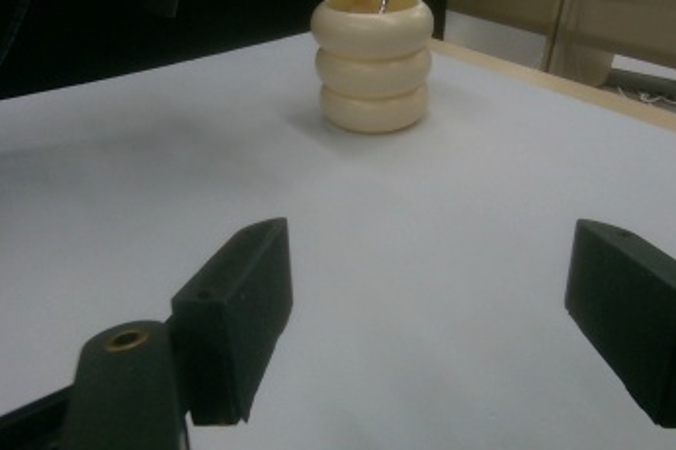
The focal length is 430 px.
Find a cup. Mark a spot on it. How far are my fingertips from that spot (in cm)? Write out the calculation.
Where the fingertips would meet: at (423, 239), depth ~ 11.2 cm
Cup: at (372, 53), depth ~ 33.1 cm
Forward = object depth - fingertip depth = 33.1 - 11.2 = 21.9 cm
Right of the fingertips ~ -2.3 cm
Down from the fingertips ~ -13.2 cm
Total distance = sqrt(forward**2 + right**2 + down**2) = sqrt(21.9**2 + (-2.3)**2 + (-13.2)**2) = 25.7 cm
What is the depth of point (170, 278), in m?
0.25
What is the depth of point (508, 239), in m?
0.27
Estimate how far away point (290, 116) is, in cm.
40.9
